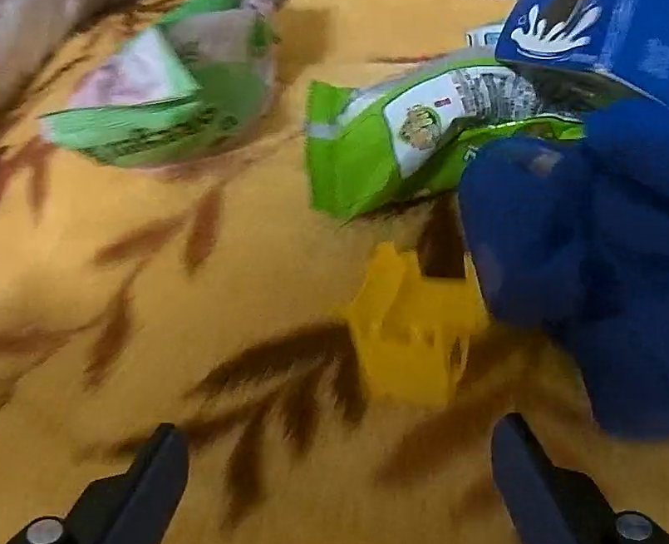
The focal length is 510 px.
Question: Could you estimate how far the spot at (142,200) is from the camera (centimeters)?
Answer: 23.4 centimeters or so.

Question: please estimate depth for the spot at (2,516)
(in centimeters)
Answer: The spot at (2,516) sits about 13.5 centimeters away.

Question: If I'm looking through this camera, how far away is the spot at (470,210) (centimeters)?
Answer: Roughly 13.5 centimeters.

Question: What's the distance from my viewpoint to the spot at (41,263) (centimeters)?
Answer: The camera is 23.8 centimeters from the spot at (41,263).

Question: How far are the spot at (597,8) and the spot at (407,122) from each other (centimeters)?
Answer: Roughly 7.6 centimeters.

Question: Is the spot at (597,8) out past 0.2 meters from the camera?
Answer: no

